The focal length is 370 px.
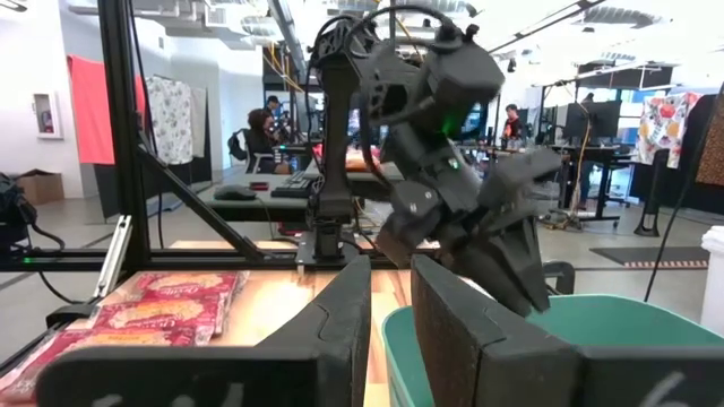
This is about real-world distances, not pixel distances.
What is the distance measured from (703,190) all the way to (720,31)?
6.319ft

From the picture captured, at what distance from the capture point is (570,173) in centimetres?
429.7

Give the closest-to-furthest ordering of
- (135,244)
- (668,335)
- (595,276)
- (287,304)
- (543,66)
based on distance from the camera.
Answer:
(668,335) → (287,304) → (135,244) → (595,276) → (543,66)

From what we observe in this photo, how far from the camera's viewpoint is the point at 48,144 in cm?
426.9

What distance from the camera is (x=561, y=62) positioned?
16.669 ft

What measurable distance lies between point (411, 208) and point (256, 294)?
41.1 centimetres

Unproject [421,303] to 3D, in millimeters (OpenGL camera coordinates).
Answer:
(16, -25, -91)

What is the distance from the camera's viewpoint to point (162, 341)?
462 millimetres

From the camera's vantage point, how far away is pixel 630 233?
12.956 feet

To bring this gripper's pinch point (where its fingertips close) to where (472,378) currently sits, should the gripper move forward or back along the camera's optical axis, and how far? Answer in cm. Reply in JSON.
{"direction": "back", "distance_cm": 4.8}

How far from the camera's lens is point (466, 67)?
29.5 cm

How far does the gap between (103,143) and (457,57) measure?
4298 millimetres

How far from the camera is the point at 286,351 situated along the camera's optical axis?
35mm

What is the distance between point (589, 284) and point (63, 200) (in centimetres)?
575.3

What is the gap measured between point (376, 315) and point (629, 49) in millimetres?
6220

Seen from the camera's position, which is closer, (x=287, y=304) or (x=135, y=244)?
(x=287, y=304)

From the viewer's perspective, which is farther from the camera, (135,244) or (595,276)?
(595,276)

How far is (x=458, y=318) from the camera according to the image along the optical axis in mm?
67

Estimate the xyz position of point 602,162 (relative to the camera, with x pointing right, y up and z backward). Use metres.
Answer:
(2.714, 0.476, -4.042)

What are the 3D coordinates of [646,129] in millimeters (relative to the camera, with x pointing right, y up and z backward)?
(3516, 924, -4421)

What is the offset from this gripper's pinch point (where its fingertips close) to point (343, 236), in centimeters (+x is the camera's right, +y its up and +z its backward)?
(-4.5, -5.1, -68.2)

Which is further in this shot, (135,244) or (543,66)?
(543,66)

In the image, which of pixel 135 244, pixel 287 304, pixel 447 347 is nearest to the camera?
pixel 447 347

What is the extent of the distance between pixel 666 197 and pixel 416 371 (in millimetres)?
5311

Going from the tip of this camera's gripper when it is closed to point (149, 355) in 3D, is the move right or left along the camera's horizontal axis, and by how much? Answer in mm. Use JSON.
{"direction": "left", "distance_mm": 30}

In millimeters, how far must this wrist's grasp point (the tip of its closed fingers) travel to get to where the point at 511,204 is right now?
198

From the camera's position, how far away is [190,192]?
0.69 m
